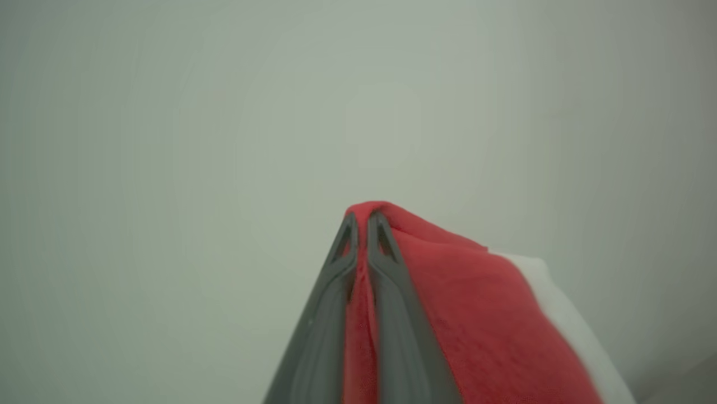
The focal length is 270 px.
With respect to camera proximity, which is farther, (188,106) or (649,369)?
(649,369)

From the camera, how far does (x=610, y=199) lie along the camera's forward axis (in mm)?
538

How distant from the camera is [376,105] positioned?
442 millimetres

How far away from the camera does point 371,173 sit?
1.499ft

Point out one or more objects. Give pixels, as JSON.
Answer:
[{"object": "garment", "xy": [476, 313]}]

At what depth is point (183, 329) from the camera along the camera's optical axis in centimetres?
41.0

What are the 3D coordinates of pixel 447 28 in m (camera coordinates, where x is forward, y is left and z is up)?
(0.448, -0.150, 0.312)

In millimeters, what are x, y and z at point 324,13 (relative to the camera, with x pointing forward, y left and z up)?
(409, 52, 307)

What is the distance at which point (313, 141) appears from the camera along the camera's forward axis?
428 millimetres

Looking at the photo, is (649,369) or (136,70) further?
(649,369)

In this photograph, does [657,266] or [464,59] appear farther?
[657,266]

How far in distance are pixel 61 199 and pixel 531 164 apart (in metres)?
0.749

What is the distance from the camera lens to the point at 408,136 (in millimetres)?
460

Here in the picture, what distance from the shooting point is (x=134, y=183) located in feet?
1.239

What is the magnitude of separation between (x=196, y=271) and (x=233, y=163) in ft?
0.573

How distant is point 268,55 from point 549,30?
48.6 centimetres

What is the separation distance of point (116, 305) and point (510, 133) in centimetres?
69.7

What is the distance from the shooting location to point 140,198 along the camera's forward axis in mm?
381
